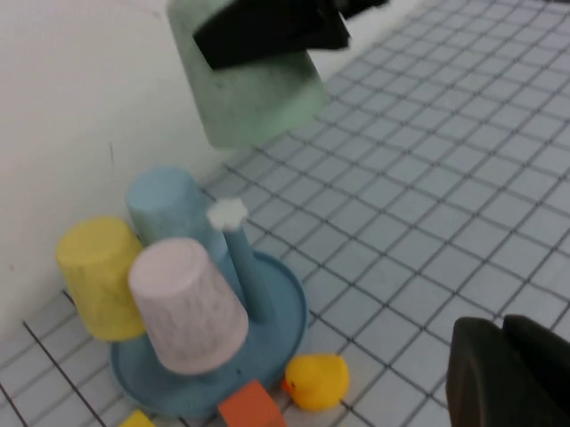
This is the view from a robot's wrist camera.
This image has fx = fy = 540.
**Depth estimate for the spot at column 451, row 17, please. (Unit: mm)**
It's about 941 millimeters away.

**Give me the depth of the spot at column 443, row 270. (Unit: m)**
Close to 0.517 meters.

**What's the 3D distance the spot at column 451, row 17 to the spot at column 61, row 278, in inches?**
approx 29.8 inches

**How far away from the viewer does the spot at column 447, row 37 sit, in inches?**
34.8 inches from the camera.

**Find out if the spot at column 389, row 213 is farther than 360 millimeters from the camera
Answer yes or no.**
Yes

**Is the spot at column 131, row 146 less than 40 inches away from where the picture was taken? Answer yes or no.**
Yes

